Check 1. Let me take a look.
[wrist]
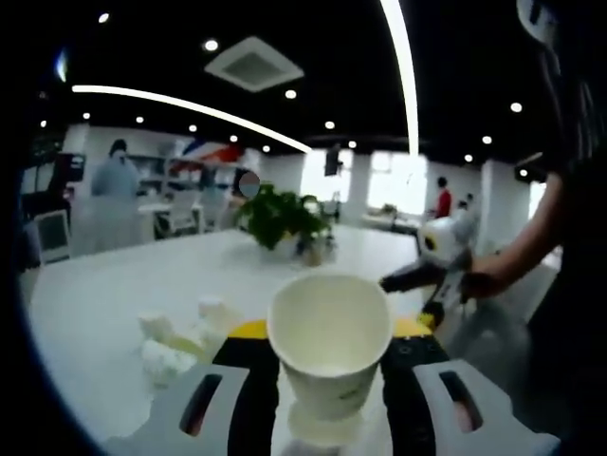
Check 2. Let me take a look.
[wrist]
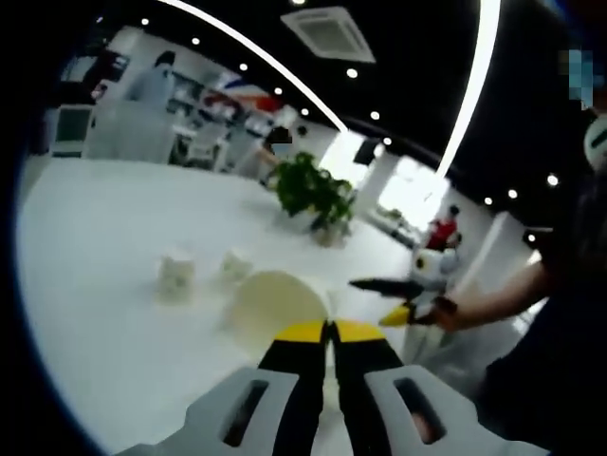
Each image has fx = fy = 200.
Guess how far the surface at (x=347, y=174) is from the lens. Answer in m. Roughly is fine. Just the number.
5.6
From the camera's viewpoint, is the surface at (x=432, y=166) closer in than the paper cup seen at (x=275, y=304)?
No.
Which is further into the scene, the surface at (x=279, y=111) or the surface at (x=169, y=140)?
surface at (x=279, y=111)
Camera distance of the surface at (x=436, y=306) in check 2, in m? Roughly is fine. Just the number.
0.3
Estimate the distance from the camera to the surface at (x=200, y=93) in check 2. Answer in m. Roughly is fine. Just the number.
3.2
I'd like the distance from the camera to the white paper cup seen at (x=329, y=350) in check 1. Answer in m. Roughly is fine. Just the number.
0.1
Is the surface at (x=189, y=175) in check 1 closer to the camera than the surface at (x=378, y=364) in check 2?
No.
